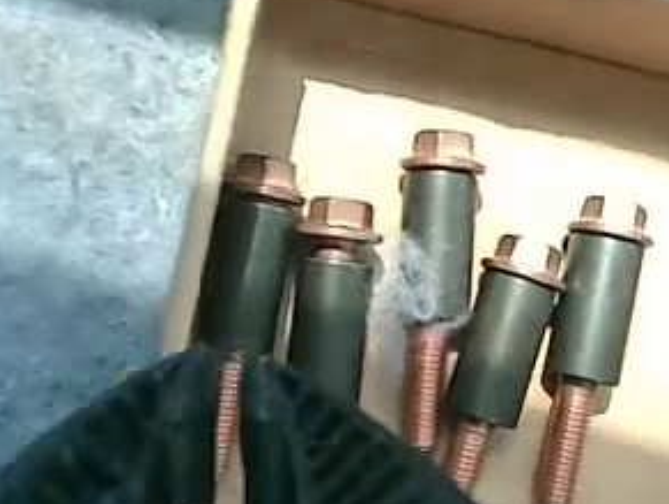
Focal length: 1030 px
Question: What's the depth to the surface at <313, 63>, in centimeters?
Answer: 25.7 centimeters or so.

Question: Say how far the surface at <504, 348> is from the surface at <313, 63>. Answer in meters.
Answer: roughly 0.084 meters

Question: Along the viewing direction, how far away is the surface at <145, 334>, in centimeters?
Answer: About 24.8 centimeters from the camera.

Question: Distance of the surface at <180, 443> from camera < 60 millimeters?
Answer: no

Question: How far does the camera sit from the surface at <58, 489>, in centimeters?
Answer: Roughly 9.6 centimeters.

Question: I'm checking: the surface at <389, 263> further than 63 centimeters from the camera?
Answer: no

